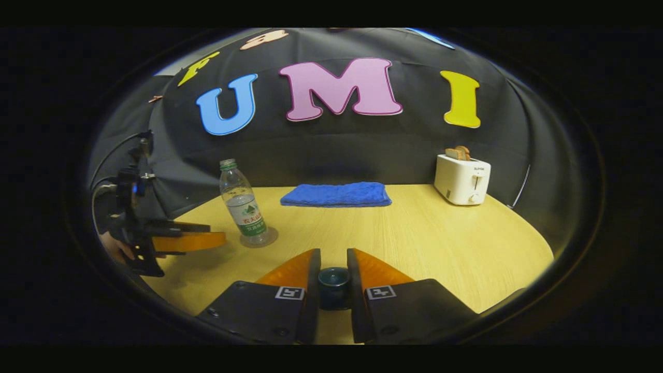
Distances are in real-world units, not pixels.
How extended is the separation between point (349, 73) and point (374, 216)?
539 millimetres

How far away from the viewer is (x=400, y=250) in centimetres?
28.4

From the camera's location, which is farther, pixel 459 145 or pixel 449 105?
pixel 459 145

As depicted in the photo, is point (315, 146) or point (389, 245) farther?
point (315, 146)

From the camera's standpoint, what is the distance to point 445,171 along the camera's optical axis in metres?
0.476

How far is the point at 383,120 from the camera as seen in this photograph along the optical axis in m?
0.510

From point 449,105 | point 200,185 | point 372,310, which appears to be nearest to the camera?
point 372,310

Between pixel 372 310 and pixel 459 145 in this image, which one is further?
pixel 459 145

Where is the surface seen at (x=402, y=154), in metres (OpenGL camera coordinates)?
(0.261, 0.153, -0.569)

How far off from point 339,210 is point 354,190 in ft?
0.401

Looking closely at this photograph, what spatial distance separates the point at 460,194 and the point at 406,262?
1.027ft

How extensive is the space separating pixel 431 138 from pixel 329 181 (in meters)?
0.446

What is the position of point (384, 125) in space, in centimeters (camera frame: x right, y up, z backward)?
(18.1, 25.8, -51.9)

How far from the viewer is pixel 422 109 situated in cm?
45.8

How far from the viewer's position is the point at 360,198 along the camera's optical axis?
1.683ft

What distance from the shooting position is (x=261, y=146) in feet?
1.989

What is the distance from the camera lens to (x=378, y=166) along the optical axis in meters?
0.608

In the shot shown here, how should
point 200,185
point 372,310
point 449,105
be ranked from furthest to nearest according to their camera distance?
point 200,185 → point 449,105 → point 372,310

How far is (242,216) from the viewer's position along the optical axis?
0.974 feet

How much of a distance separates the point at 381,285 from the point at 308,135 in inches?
22.87

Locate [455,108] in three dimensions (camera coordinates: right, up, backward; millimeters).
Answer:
(462, 350, -418)

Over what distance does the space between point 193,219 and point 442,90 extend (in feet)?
3.524

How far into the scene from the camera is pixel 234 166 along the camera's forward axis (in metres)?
0.280
